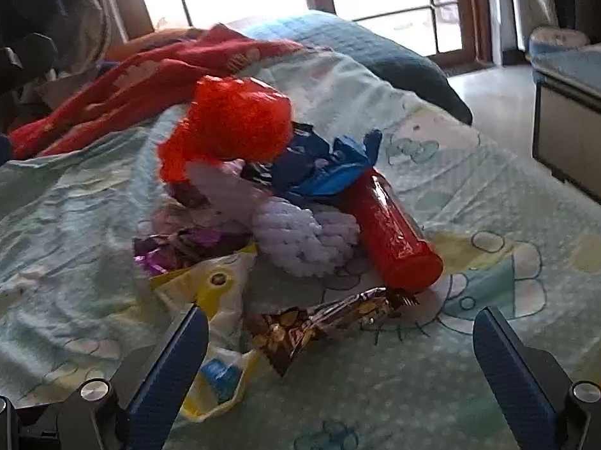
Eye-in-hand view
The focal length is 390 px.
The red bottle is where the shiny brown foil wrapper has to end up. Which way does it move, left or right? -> right
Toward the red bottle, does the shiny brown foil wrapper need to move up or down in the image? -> up
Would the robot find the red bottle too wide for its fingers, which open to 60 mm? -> no
